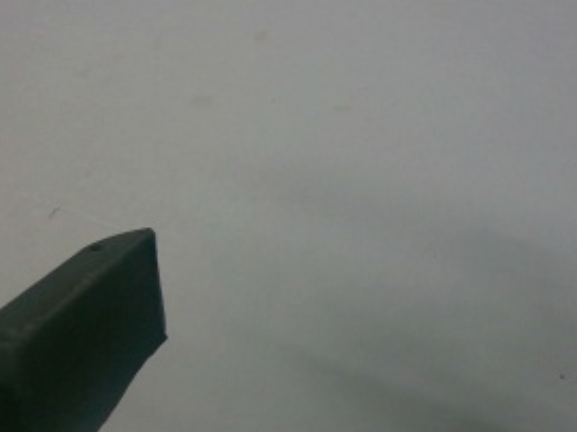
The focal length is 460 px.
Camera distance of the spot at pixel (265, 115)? 185 mm
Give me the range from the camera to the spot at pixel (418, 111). 172 mm
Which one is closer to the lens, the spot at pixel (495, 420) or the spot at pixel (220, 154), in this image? the spot at pixel (495, 420)
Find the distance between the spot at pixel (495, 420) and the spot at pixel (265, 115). 132 mm
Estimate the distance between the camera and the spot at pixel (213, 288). 151 mm
